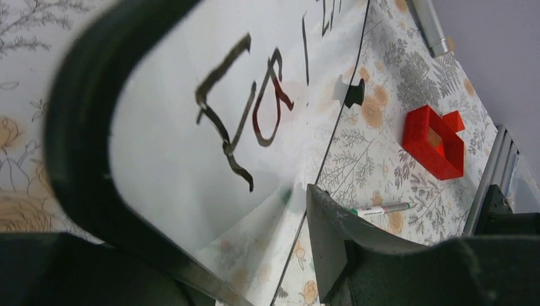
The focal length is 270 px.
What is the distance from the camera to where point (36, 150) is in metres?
0.166

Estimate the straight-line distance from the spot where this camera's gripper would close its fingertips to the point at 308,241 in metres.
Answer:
0.129

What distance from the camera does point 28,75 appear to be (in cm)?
17.4

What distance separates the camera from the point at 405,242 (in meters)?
0.072

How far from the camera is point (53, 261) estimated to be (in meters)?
0.033

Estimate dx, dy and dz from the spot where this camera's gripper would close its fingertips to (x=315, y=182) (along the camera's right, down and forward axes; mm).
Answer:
(46, 8, 125)

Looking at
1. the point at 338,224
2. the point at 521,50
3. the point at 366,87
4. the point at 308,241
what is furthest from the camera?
the point at 521,50

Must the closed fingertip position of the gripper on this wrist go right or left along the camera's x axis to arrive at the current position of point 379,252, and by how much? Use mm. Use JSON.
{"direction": "right", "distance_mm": 22}

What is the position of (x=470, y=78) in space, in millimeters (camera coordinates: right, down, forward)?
(443, -173, 601)

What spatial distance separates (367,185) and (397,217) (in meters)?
0.060

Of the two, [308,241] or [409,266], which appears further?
[308,241]

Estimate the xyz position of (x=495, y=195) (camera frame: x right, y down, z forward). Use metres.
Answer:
(0.401, 0.070, 0.483)

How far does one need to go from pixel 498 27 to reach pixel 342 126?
0.481 m

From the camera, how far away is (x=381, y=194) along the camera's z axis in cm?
33.1

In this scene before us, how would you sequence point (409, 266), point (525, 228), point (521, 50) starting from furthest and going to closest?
point (521, 50), point (525, 228), point (409, 266)

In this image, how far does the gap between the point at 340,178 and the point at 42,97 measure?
26.3 centimetres

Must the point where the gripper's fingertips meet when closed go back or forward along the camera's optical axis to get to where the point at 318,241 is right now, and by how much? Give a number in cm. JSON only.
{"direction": "back", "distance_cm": 3.8}

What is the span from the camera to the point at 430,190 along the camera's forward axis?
39.1 centimetres

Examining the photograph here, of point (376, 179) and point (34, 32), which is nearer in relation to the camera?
point (34, 32)

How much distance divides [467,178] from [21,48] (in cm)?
58.4

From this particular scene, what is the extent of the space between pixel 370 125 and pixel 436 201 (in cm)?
15.8

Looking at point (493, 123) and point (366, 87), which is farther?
point (493, 123)

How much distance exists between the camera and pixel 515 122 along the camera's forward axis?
611 mm

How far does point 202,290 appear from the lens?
0.293ft

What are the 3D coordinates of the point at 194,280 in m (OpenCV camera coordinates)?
(-0.023, 0.037, 0.080)

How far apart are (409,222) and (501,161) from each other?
0.376 m

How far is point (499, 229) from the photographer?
420 mm
